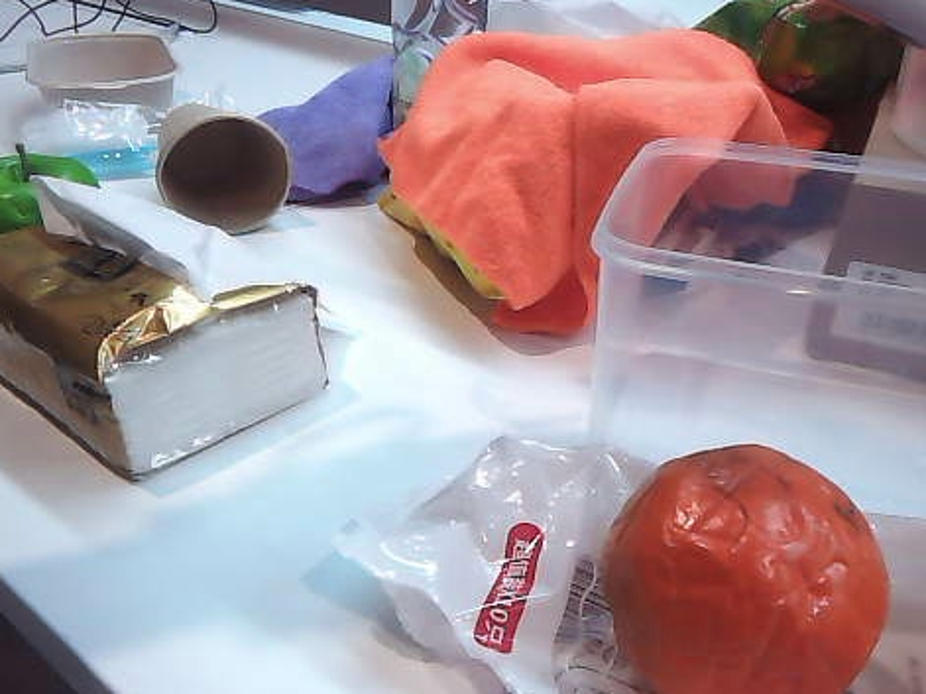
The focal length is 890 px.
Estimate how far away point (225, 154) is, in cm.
54.6
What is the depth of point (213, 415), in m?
0.362
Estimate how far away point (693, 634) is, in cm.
21.9
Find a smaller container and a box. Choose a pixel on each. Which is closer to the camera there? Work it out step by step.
Smaller container: at (99, 67), depth ≈ 71.5 cm
Box: at (148, 370), depth ≈ 33.4 cm
Compare the depths: 33.4 < 71.5
Closer: box
